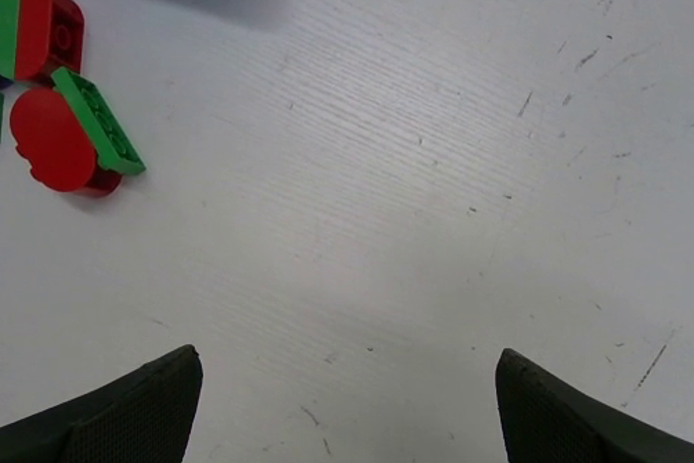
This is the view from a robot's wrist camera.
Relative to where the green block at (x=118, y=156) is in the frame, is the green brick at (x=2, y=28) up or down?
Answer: up
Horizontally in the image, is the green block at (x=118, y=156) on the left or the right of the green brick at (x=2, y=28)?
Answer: right
